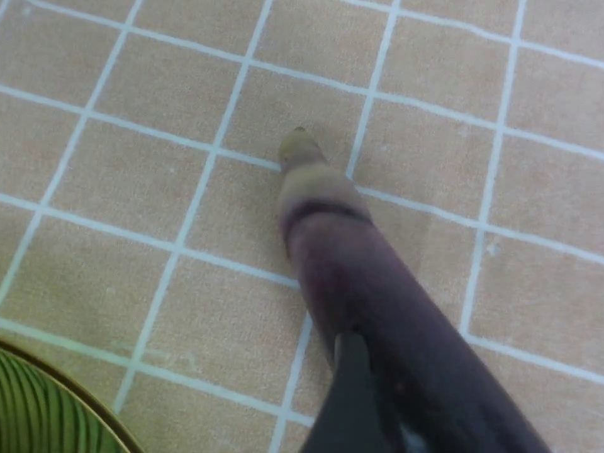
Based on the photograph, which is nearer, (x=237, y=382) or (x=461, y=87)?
(x=237, y=382)

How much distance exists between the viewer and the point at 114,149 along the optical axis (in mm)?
208

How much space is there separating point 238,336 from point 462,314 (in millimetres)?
75

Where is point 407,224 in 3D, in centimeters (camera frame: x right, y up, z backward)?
(3.7, 0.1, -20.4)

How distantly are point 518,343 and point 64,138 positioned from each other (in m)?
0.175

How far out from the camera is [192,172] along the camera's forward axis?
0.206 meters

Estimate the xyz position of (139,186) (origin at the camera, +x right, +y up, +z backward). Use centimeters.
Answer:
(-5.8, 1.4, -20.4)

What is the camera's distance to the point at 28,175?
0.203m

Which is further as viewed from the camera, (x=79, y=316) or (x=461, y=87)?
(x=461, y=87)

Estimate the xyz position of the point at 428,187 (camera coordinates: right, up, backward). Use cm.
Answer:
(4.5, 1.4, -20.7)

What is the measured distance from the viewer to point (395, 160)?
0.210 meters

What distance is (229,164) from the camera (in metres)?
0.208

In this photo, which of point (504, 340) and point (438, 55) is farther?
point (438, 55)

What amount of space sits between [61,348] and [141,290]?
31 mm

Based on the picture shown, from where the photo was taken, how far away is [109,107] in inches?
8.42

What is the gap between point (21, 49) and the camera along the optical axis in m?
0.221

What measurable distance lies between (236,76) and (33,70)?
78mm

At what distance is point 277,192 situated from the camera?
0.205 metres

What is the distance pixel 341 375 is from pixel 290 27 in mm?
169

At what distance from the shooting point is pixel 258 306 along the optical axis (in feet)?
0.628

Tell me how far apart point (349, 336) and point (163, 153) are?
12.6 centimetres
